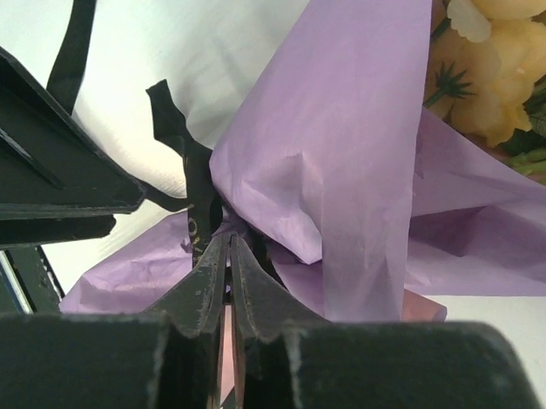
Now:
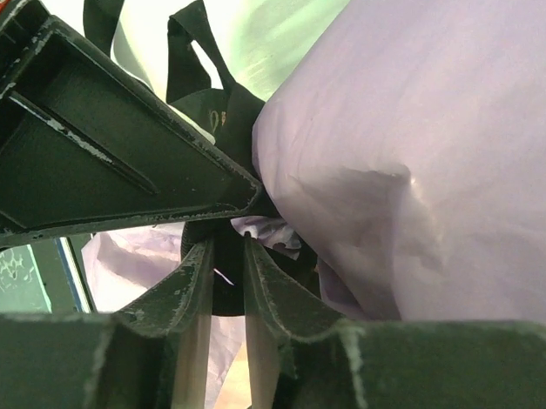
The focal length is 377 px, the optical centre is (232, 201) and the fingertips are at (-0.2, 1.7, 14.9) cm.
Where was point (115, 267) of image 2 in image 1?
[99, 306]
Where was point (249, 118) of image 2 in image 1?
[207, 156]
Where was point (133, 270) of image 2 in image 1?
[116, 304]
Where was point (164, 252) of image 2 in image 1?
[141, 283]
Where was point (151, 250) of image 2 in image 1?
[130, 284]
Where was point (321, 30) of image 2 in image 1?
[253, 83]
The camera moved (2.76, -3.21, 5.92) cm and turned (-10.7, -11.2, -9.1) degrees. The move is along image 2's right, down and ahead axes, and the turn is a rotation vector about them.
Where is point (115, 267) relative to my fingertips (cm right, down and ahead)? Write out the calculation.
Match in image 1: (99, 306)
Lens distortion: small
Corrected for the turn = (99, 306) rotated by (10.7, 11.2, 9.1) degrees = (172, 215)
Disparity in x = 172 − 115 = 57 px
Pixels from centre = 172 − 232 = -60 px
Depth = (focal length × move right − pixels from centre × move ahead) ÷ disparity = (377 × 2.76 − (-60) × 5.92) ÷ 57 = (1040.52 − (-355.2)) ÷ 57 = 1395.72 ÷ 57 = 24.5 cm
Right of the camera = (x − centre x) × depth ÷ focal length = (115 − 232) × 24.5 ÷ 377 = -7.6 cm
Down from the camera = (y − centre y) × depth ÷ focal length = (267 − 201) × 24.5 ÷ 377 = 4.3 cm
Offset = (right, down, depth) − fingertips = (-7.6, 4.3, 24.5) − (-0.2, 1.7, 14.9) = (-7.4, 2.6, 9.6) cm
Between the fingers? no
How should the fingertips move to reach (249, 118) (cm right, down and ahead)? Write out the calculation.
Match in image 1: (207, 156)
Lens distortion: small
Corrected for the turn = (207, 156) rotated by (10.7, 11.2, 9.1) degrees = (295, 84)
Disparity in x = 295 − 249 = 46 px
Pixels from centre = 295 − 232 = 63 px
Depth = (focal length × move right − pixels from centre × move ahead) ÷ disparity = (377 × 2.76 − 63 × 5.92) ÷ 46 = (1040.52 − 372.96) ÷ 46 = 667.56 ÷ 46 = 14.5 cm
Right of the camera = (x − centre x) × depth ÷ focal length = (249 − 232) × 14.5 ÷ 377 = 0.7 cm
Down from the camera = (y − centre y) × depth ÷ focal length = (118 − 201) × 14.5 ÷ 377 = -3.2 cm
Offset = (right, down, depth) − fingertips = (0.7, -3.2, 14.5) − (-0.2, 1.7, 14.9) = (0.9, -4.9, -0.4) cm
Between the fingers? no
